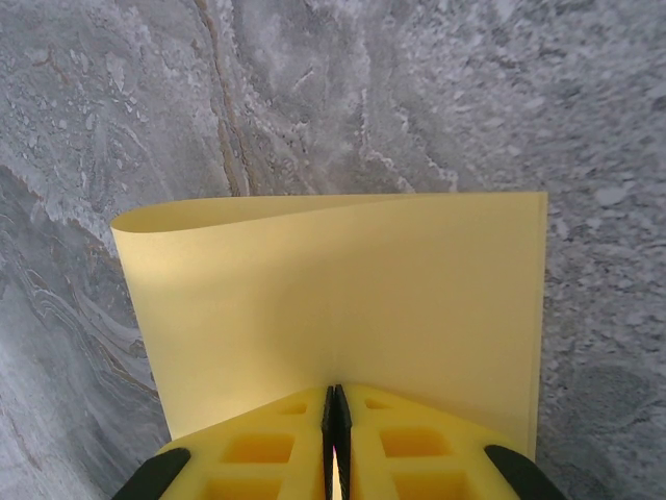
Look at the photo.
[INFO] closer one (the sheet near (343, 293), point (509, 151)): point (509, 151)
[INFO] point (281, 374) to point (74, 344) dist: 10.8 centimeters
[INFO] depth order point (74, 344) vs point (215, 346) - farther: point (74, 344)
